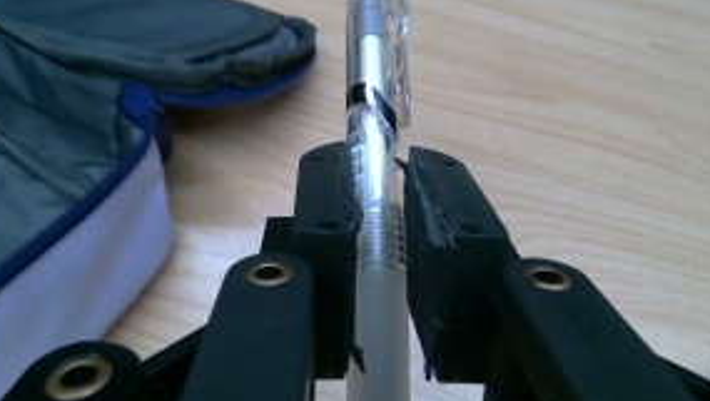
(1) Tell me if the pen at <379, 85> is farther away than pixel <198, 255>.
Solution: No.
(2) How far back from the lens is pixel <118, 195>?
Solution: 14.8cm, roughly.
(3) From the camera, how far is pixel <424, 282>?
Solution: It's 8.7cm away.
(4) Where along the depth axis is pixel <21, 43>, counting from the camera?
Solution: 18.2cm, roughly.
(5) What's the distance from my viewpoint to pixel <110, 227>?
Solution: I'd say 14.7cm.
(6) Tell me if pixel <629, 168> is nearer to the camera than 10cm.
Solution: No.
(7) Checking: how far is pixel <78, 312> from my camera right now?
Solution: 14.4cm from the camera.
